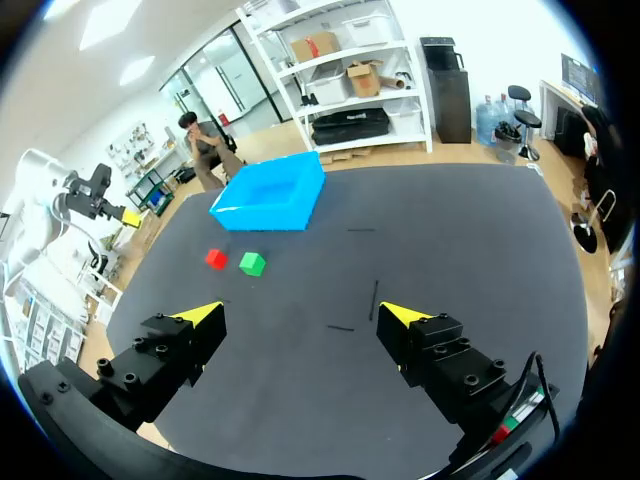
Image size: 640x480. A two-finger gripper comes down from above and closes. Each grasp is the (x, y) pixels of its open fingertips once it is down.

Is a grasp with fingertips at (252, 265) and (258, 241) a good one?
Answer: No

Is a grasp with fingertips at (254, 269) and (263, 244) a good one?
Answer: No

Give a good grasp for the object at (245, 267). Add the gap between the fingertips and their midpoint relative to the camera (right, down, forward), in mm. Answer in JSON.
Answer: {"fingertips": [[247, 282], [261, 252]], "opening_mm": 63, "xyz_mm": [-97, 61, 371]}

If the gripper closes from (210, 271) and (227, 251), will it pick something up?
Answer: Yes

